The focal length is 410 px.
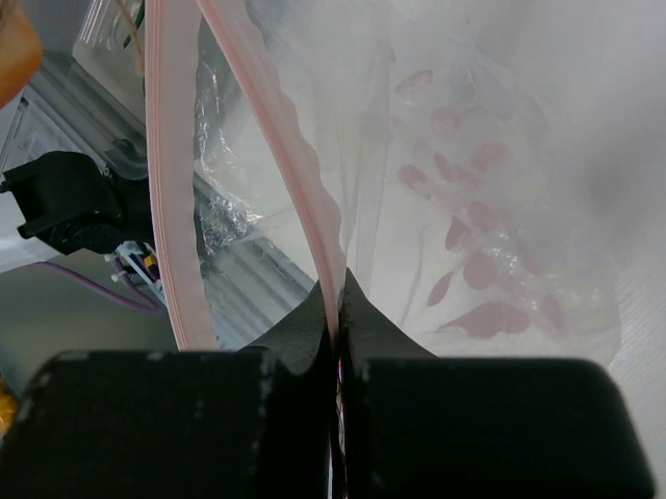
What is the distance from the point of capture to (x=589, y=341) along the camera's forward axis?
318 mm

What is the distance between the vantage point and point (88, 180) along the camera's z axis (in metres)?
0.383

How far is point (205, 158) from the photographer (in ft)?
1.544

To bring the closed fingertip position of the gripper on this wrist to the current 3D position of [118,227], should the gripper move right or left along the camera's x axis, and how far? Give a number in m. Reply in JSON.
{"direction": "left", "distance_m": 0.215}

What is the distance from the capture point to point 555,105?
0.324 m

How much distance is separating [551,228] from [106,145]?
0.520m

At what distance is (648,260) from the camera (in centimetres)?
30.1

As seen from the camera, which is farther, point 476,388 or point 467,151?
point 467,151

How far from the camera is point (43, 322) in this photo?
0.608 metres

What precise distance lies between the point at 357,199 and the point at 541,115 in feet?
0.555

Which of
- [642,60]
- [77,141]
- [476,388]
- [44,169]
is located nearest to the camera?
[476,388]

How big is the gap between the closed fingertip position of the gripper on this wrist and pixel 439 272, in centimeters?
23.8

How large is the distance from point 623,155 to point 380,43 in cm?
23.0

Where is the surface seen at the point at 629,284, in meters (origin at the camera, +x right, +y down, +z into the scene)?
(0.231, 0.034, 0.307)

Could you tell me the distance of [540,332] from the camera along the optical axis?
33.2 cm

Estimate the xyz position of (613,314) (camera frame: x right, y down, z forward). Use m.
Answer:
(0.223, 0.058, 0.311)

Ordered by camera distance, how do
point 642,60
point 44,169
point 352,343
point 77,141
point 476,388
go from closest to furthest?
point 476,388
point 352,343
point 642,60
point 44,169
point 77,141

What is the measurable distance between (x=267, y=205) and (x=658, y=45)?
35.8 cm

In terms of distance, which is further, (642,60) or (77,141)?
(77,141)

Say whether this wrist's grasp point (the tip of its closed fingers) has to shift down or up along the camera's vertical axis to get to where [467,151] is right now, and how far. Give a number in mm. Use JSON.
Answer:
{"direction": "up", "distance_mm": 96}

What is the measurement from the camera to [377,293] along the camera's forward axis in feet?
1.254

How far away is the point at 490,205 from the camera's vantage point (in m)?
0.345

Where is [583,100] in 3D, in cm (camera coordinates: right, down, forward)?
(20.0, -11.2, 31.6)

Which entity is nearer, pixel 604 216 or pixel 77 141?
pixel 604 216

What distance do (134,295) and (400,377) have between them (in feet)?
1.854

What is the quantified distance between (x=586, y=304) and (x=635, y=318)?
0.035 metres

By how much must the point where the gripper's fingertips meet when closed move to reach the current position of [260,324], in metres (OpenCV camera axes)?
(-0.077, 0.075, 0.293)
